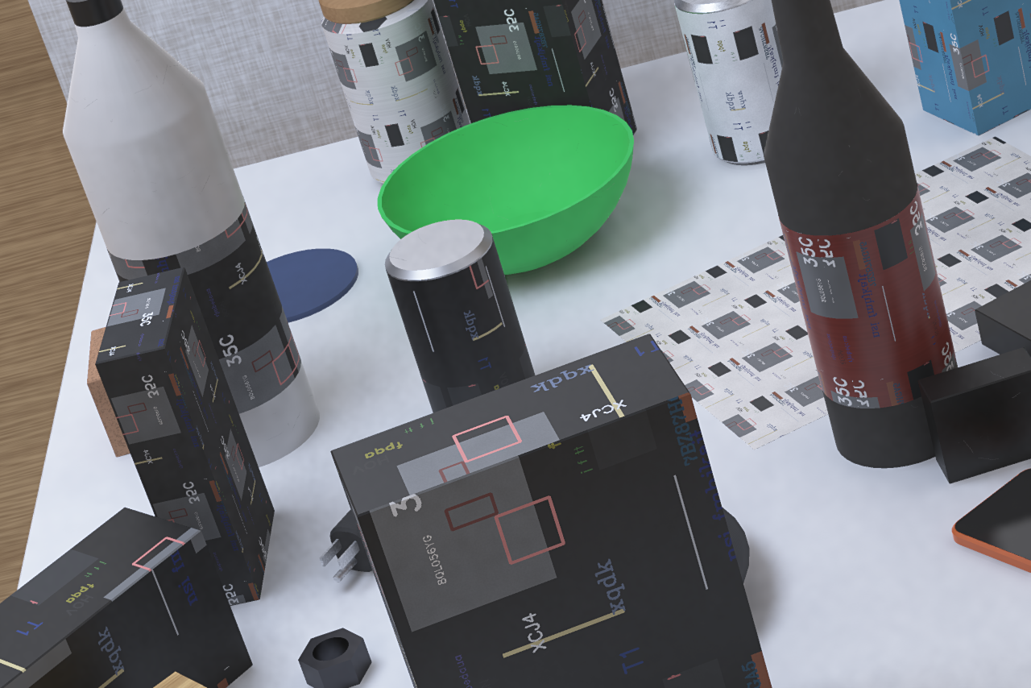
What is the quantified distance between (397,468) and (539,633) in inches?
4.06

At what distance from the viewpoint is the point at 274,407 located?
1.754 meters

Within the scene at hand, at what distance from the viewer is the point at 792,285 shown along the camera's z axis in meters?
1.782

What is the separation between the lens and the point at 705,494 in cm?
130.5

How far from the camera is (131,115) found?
5.425ft

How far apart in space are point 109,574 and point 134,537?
3.2cm

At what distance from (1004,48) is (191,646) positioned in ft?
2.271

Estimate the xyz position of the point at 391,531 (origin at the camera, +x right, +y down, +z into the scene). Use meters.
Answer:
(-0.055, 0.083, 1.273)

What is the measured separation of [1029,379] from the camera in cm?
152.7

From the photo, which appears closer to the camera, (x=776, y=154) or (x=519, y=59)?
(x=776, y=154)

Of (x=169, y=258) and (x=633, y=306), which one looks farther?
(x=633, y=306)

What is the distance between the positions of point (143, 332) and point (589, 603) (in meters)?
0.374

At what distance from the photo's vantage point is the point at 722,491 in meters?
1.605

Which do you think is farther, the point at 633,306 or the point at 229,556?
the point at 633,306

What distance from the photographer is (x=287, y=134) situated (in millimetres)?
2212

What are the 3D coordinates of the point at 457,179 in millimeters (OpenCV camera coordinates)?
(-40, -113, 1969)

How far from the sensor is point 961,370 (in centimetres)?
154.3
